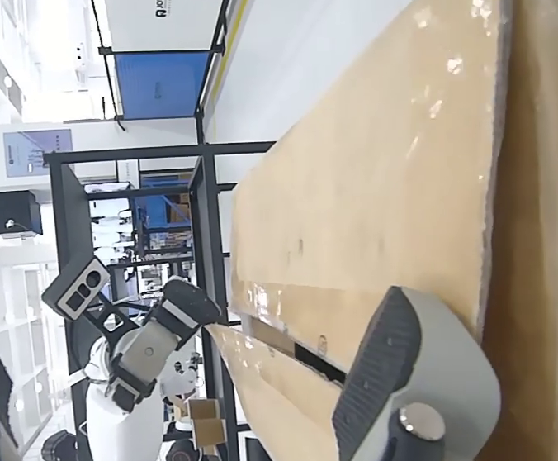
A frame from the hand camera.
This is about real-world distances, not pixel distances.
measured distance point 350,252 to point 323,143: 5 centimetres
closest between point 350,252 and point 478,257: Point 478,257
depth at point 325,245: 18 centimetres
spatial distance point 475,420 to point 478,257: 4 centimetres
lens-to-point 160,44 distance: 279 centimetres
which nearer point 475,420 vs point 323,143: Point 475,420
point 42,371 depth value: 490 centimetres
